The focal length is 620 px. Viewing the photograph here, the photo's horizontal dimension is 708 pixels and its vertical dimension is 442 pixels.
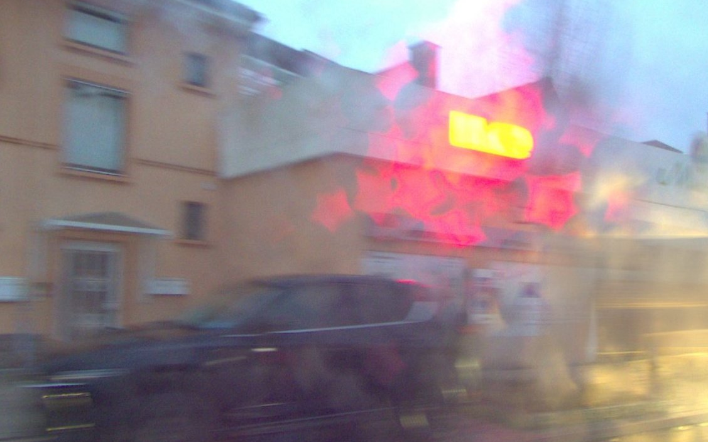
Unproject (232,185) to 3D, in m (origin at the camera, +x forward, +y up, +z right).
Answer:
(13.16, 0.70, -2.57)

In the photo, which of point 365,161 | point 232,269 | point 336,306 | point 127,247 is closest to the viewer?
point 336,306

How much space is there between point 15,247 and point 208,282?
3708 millimetres

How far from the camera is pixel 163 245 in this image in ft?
40.7

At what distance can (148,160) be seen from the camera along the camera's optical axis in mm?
12353

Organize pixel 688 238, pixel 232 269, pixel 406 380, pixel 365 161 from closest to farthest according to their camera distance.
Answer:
pixel 406 380 < pixel 365 161 < pixel 232 269 < pixel 688 238

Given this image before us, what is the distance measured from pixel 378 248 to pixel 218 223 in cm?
398

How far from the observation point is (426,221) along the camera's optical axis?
1152 centimetres

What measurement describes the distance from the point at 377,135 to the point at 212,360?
6.60m

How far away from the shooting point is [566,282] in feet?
44.7

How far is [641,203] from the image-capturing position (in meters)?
13.8

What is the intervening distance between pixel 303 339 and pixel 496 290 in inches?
295

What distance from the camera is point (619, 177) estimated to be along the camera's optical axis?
1459 centimetres

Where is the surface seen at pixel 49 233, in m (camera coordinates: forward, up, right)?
(10.99, -0.23, -5.40)

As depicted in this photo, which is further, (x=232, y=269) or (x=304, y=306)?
(x=232, y=269)

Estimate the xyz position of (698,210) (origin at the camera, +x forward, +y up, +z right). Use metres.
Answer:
(15.80, 0.24, 8.75)

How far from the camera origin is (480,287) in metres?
11.8

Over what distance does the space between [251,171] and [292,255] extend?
85.8 inches

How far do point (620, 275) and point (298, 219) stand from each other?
928 cm

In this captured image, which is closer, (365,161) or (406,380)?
(406,380)

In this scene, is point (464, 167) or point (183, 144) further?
point (183, 144)

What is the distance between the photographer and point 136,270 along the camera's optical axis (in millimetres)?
11977

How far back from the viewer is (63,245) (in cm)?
1127
